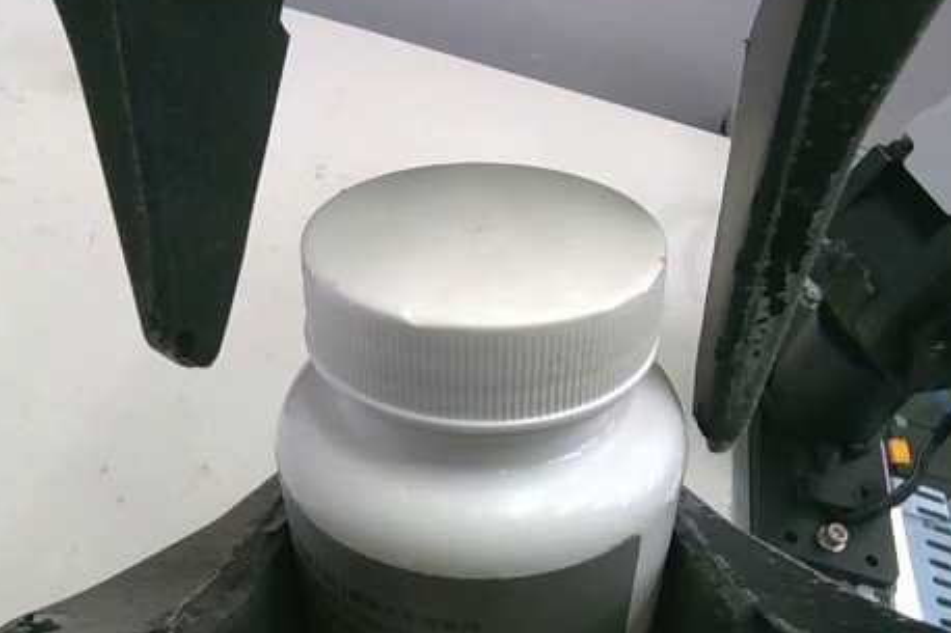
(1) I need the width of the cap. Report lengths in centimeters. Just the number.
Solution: 3.5
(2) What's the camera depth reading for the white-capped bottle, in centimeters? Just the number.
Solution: 8.2
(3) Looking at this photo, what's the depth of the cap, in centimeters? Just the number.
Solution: 7.9
